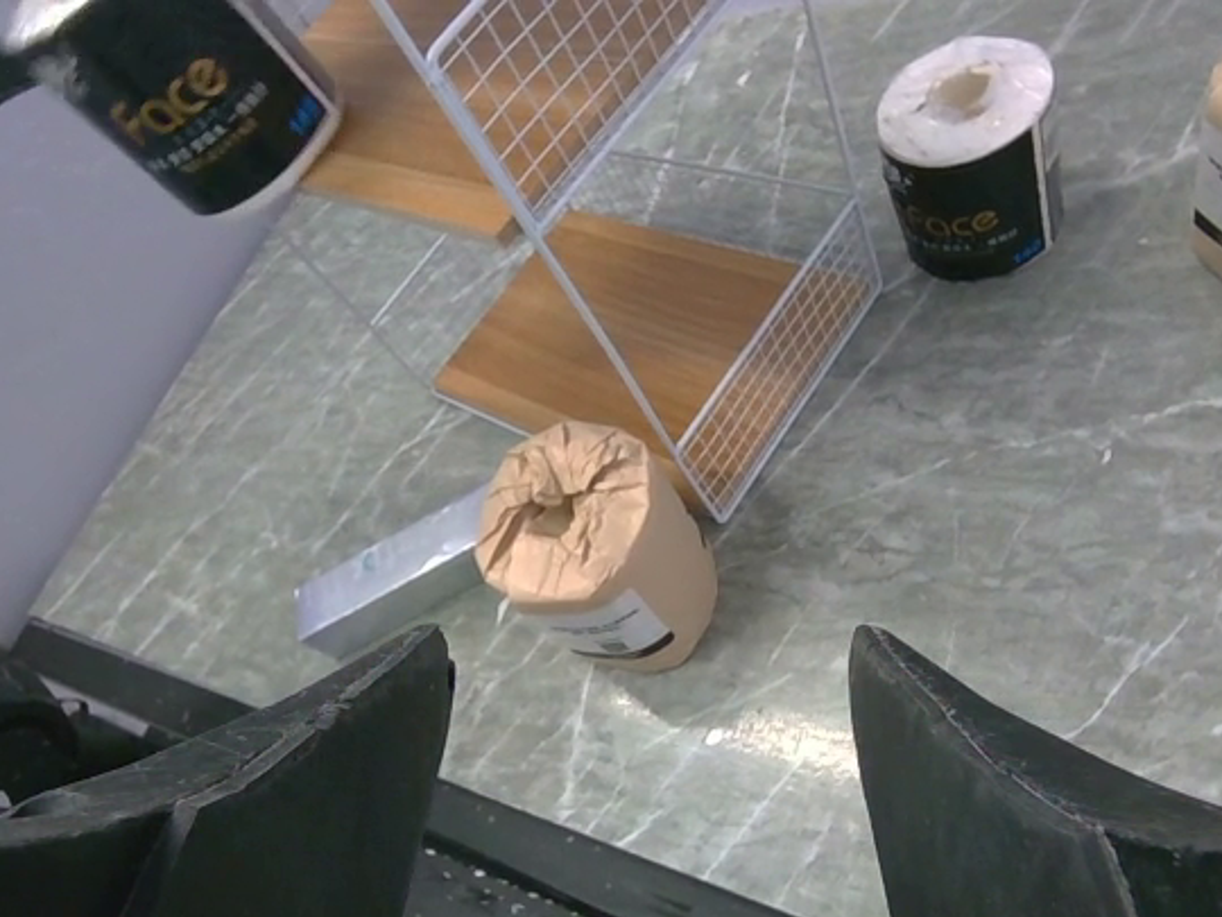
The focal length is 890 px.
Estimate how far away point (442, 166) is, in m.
0.391
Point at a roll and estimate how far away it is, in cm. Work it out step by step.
Position in the image: (965, 114)
Endpoints: (883, 163), (1055, 153)
Size in pixels = √((1055 − 883)² + (163 − 153)²) = 172 px
True size ≈ 9.7 cm
Distance from the camera = focal length × true size / size in pixels = 890 × 9.7 / 172 = 50.2 cm
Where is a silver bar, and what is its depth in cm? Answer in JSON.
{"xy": [381, 589], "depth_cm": 58.9}
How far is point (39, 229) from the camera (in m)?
0.789
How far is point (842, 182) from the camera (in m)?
0.656
